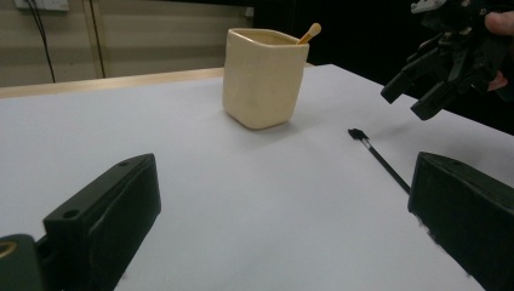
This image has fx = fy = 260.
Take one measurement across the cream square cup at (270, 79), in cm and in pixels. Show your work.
Actual size ≈ 9.8 cm
Edge pixels: (224, 76), (301, 82)
Apparent size = √((301 − 224)² + (82 − 76)²) = 77 px
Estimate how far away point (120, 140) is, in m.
0.287
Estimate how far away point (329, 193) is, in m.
0.266
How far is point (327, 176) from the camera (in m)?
0.288
